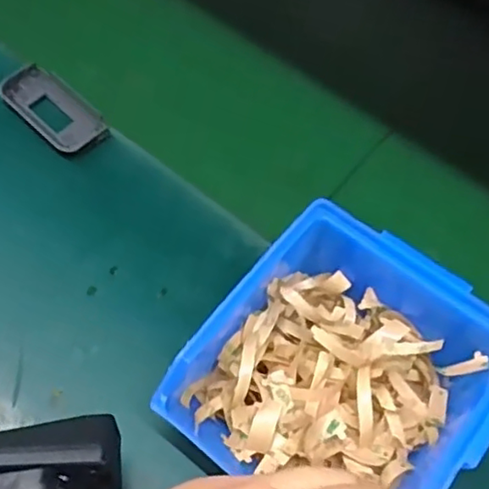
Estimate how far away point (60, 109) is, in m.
0.394
